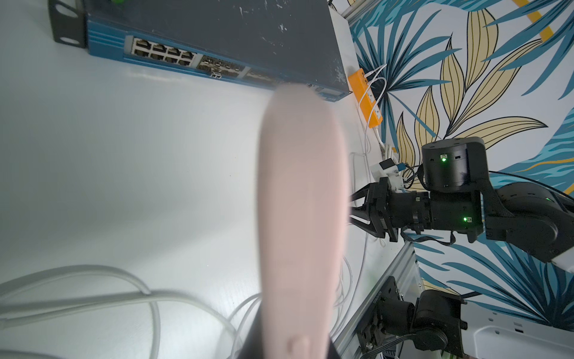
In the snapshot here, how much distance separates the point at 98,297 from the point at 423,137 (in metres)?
0.75

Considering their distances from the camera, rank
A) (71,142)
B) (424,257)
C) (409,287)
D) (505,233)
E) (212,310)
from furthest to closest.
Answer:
(424,257) > (409,287) > (505,233) > (212,310) > (71,142)

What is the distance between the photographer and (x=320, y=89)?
40.2 centimetres

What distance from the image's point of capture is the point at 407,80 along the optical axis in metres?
0.61

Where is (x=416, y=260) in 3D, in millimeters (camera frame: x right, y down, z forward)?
(438, 258, 674)

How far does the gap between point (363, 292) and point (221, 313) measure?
32.2 cm

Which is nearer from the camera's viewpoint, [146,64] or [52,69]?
[52,69]

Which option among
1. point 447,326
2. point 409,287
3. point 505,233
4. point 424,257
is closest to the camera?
point 505,233

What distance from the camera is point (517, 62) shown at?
0.46m

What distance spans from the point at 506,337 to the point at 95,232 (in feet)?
1.78

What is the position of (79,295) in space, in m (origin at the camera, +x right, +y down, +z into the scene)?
(-0.162, 0.085, 0.157)

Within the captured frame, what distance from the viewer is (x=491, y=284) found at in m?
0.56

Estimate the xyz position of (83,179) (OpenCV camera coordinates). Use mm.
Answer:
(-173, 1, 171)

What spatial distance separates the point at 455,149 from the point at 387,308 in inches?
13.48

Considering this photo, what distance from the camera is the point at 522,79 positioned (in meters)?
0.46

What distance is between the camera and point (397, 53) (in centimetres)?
61.8

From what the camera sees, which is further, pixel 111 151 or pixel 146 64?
pixel 146 64

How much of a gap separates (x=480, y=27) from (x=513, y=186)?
465 millimetres

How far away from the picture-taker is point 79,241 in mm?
162

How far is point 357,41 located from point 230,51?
2.039ft

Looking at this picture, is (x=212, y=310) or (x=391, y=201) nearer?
(x=212, y=310)

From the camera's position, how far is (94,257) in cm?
16.6

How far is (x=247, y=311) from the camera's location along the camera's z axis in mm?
244
